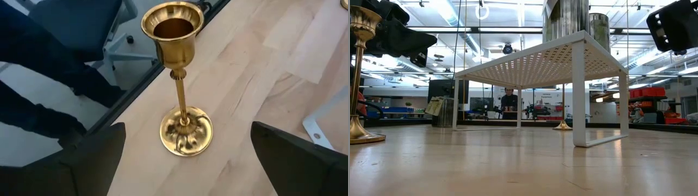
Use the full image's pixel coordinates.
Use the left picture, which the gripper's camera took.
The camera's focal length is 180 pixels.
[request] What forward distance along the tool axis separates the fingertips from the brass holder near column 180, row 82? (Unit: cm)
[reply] 3.2 cm
